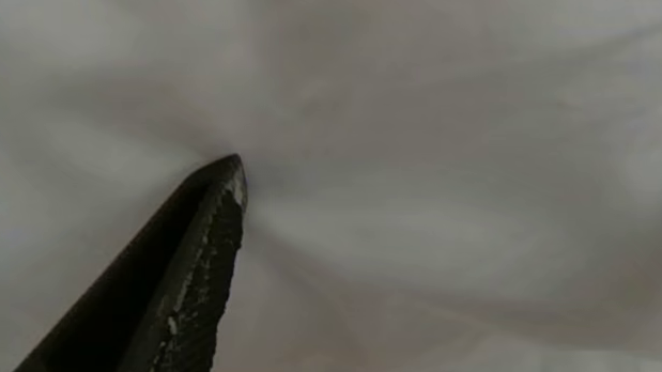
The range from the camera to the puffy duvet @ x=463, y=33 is 0.111 metres.
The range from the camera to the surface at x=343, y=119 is 0.121 metres.
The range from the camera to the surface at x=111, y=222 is 0.133 metres.
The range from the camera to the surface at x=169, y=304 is 0.096 metres.
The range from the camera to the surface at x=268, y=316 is 0.155 metres.
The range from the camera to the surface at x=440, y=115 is 0.119 metres.
